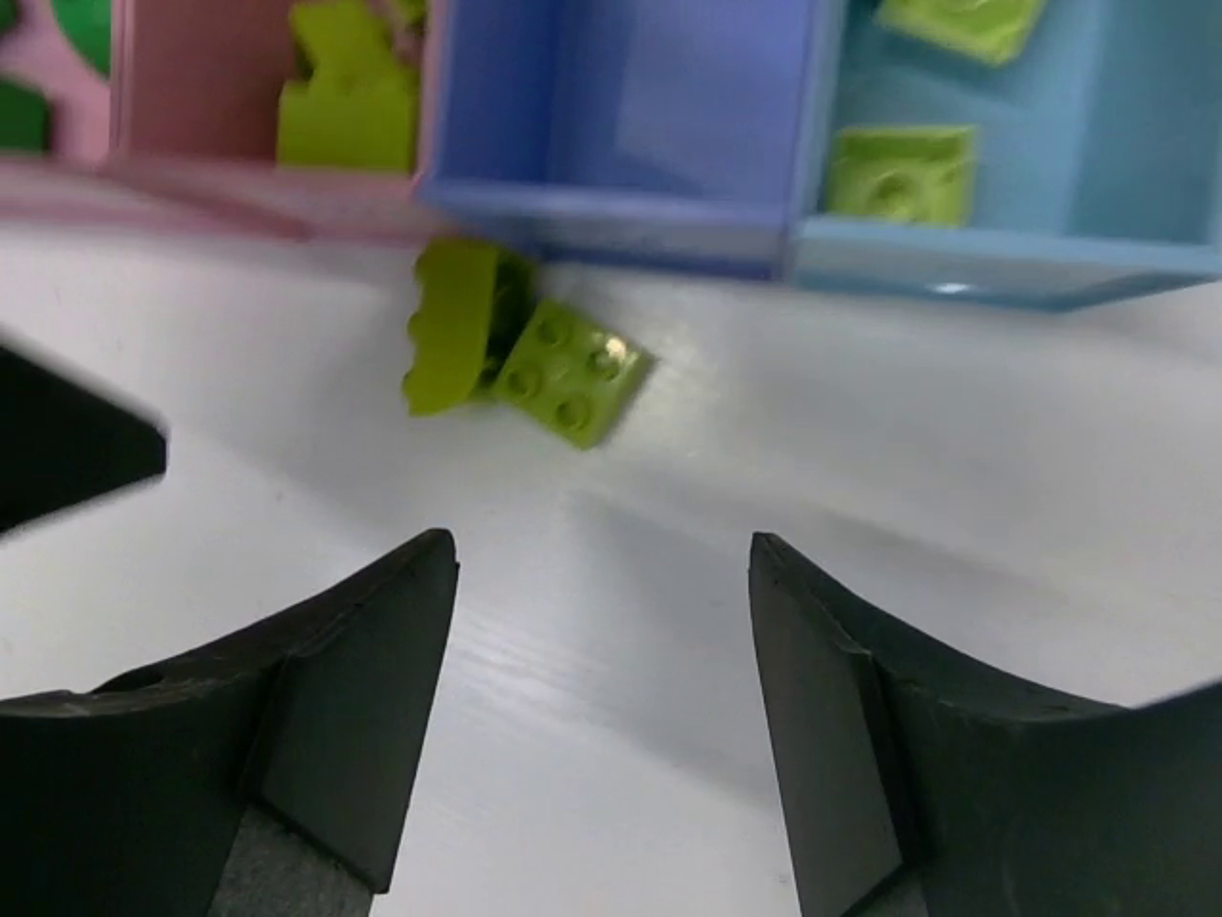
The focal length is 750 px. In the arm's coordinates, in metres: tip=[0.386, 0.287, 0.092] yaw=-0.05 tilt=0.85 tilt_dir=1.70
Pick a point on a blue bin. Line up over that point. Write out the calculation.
Blue bin: pixel (631, 220)
Going straight down, the gripper lands at: (659, 507)
Offset right in the picture ≈ 0.006 m (as if seen from straight overhead; perspective puts the point's pixel left of the landing spot)
Offset up in the picture ≈ 0.064 m
Picture right, in the arm's axes = (cos(yaw), sin(yaw)) = (cos(-0.05), sin(-0.05)) = (0.999, -0.050)
Picture up, in the arm's axes = (-sin(yaw), cos(yaw)) = (0.050, 0.999)
Move = offset right × picture right + offset up × picture up = 0.006 × (0.999, -0.050) + 0.064 × (0.050, 0.999) = (0.009, 0.064) m
Target = tip + move = (0.386, 0.287) + (0.009, 0.064) = (0.395, 0.351) m
Length of the move = √(0.009² + 0.064²) = 0.065 m
Lined up to begin with (within 0.02 m)? 0.065 ≥ 0.02, so no
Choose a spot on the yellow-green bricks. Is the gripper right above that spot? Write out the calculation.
Yellow-green bricks: pixel (564, 373)
Going straight down, the gripper lands at: (659, 507)
Offset right in the picture ≈ -0.023 m
Offset up in the picture ≈ 0.038 m
Picture right, in the arm's axes = (cos(yaw), sin(yaw)) = (cos(-0.05), sin(-0.05)) = (0.999, -0.050)
Picture up, in the arm's axes = (-sin(yaw), cos(yaw)) = (0.050, 0.999)
Move = offset right × picture right + offset up × picture up = -0.023 × (0.999, -0.050) + 0.038 × (0.050, 0.999) = (-0.021, 0.039) m
Target = tip + move = (0.386, 0.287) + (-0.021, 0.039) = (0.365, 0.326) m
Length of the move = √((-0.021)² + 0.039²) = 0.044 m
Lined up (within 0.02 m)? 0.044 ≥ 0.02, so no
